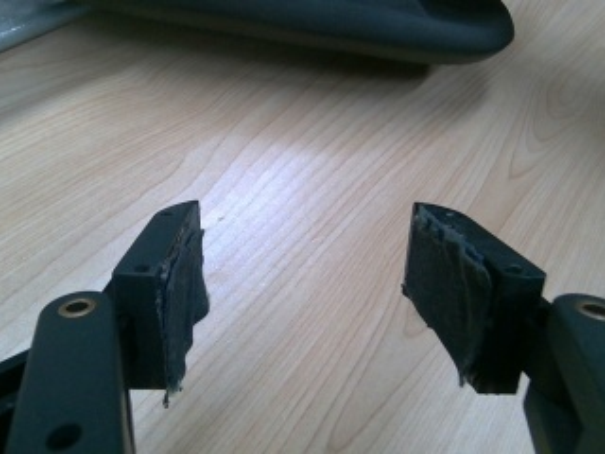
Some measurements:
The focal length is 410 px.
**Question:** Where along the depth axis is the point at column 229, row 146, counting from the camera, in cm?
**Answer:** 20.4 cm

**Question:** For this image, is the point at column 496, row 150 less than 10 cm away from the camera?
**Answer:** no

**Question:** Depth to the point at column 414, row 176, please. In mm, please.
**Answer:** 230 mm

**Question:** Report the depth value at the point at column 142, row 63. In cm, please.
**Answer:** 21.4 cm

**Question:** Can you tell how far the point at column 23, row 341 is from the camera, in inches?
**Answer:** 5.4 in

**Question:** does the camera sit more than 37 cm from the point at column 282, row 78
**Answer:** no

